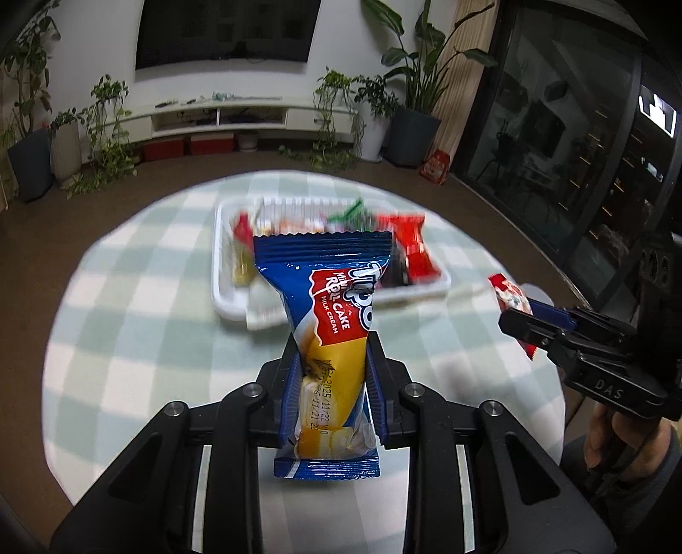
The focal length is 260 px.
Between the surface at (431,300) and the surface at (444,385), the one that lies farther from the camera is the surface at (431,300).
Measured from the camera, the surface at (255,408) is 0.07 metres away.
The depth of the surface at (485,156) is 2.24 metres.
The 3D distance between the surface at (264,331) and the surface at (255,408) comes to 0.19 metres.
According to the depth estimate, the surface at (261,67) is 1.49 metres from the camera.
